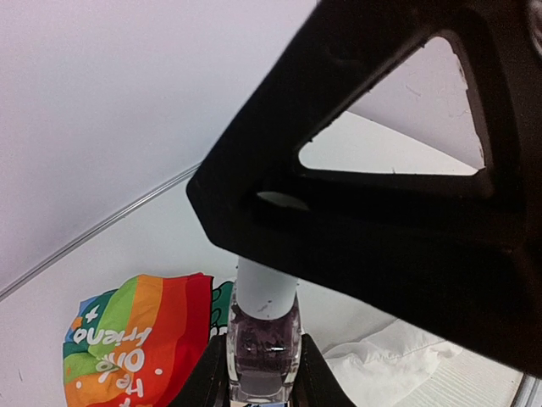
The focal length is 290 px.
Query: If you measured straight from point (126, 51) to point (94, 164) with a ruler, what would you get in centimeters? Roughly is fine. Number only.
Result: 22
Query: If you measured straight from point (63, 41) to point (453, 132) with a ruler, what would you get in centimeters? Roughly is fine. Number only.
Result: 82
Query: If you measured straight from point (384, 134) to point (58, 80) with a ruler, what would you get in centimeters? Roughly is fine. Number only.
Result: 72
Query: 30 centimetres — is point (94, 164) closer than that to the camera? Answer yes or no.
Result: no
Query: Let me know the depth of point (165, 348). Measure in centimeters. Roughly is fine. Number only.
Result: 26
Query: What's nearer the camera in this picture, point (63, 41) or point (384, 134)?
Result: point (63, 41)
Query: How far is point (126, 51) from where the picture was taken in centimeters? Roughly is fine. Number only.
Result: 43
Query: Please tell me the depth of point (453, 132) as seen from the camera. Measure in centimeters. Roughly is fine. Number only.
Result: 58
